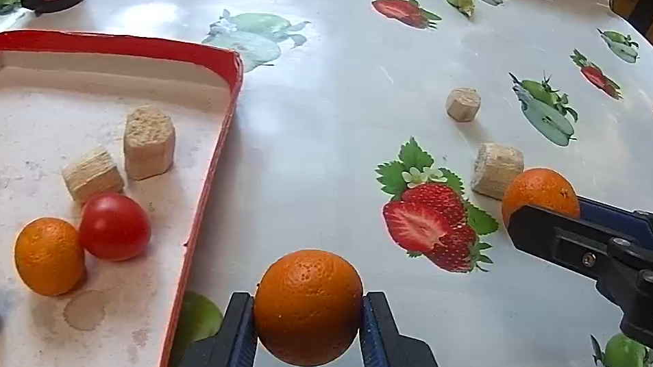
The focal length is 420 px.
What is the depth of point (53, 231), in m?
0.16
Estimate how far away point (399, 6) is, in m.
0.40
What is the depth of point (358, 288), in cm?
11.6
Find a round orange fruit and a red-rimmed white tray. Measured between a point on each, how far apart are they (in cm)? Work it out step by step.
Round orange fruit: at (306, 310), depth ~ 10.6 cm
Red-rimmed white tray: at (28, 100), depth ~ 23.6 cm
Difference in the image plane ~ 21.0 cm
Depth difference = 23.6 - 10.6 = 13.0 cm
Straight-line distance = sqrt(difference in the image plane**2 + depth difference**2) = sqrt(21.0**2 + 13.0**2) = 24.7 cm
